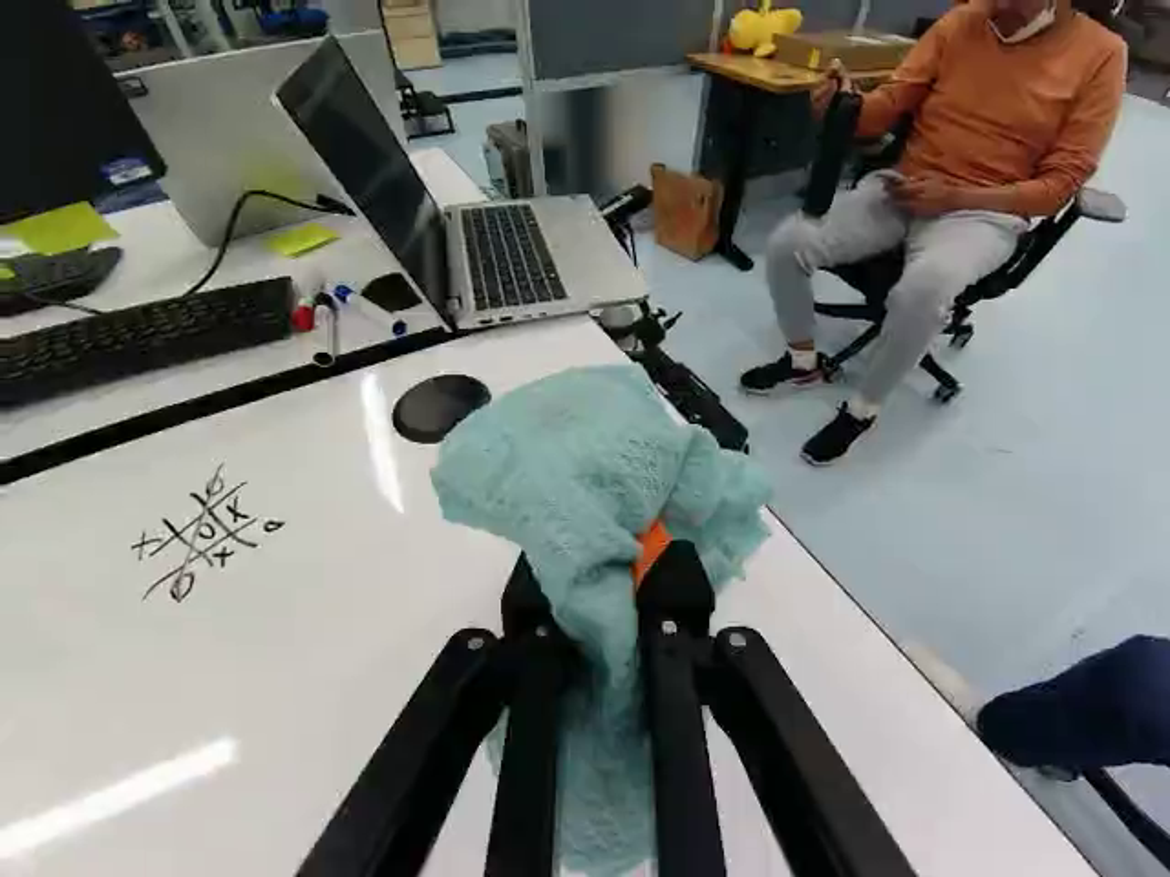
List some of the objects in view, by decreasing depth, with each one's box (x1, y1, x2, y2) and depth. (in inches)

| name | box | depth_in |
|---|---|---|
| brown paper bag | [651, 163, 722, 261] | 79.5 |
| yellow plush toy | [728, 0, 803, 57] | 70.7 |
| cardboard box | [773, 31, 914, 71] | 65.9 |
| wooden desk | [687, 53, 892, 270] | 63.9 |
| yellow sticky note | [267, 223, 338, 258] | 23.6 |
| black keyboard | [461, 205, 567, 311] | 21.3 |
| silver laptop | [276, 38, 647, 329] | 21.0 |
| silver laptop | [119, 29, 400, 247] | 19.8 |
| whiteboard marker | [313, 292, 340, 367] | 18.6 |

